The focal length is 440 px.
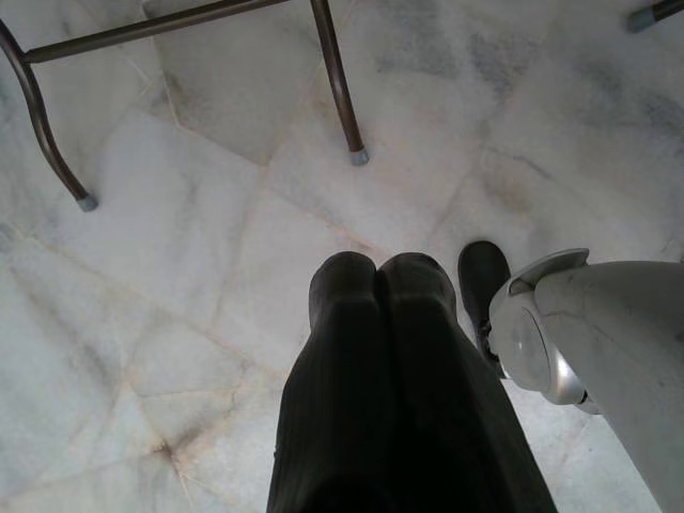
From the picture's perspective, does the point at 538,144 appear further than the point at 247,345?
No

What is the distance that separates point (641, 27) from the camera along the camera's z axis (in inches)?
22.99

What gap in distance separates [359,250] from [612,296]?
46.5 cm

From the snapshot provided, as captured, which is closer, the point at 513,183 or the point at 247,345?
the point at 513,183

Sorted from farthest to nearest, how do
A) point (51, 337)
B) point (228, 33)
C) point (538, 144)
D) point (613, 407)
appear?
point (51, 337) → point (228, 33) → point (538, 144) → point (613, 407)

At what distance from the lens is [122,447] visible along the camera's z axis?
0.744 m

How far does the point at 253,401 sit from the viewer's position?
27.32 inches

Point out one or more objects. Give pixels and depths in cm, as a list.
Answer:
- marble floor (192,321): 70.6 cm

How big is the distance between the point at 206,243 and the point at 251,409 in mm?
271

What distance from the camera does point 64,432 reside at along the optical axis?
76.6cm

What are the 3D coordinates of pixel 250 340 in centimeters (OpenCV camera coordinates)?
(-14.9, 13.2, 69.0)

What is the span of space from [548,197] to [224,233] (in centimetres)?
47.6

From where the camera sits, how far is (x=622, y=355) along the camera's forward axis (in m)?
0.180

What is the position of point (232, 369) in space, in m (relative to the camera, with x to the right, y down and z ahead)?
(-0.180, 0.179, 0.698)

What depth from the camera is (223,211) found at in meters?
0.688

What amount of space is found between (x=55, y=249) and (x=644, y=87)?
92.8 centimetres

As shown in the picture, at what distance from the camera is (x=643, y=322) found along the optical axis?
173 millimetres

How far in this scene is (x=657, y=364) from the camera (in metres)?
0.157
